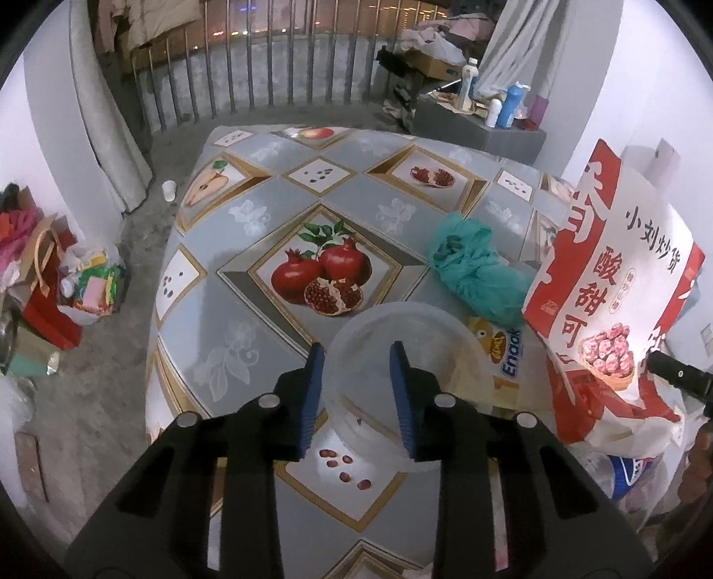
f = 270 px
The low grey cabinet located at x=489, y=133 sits 28.3 inches from the camera.
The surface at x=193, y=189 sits 11.3 inches from the camera.
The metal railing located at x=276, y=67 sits 57.1 inches from the camera.
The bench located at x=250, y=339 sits 7.0 inches from the camera.
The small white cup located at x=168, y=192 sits 37.6 inches from the camera.
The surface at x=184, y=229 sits 9.5 inches from the camera.
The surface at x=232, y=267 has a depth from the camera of 8.4 inches.
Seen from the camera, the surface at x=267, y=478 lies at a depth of 1.9 inches.
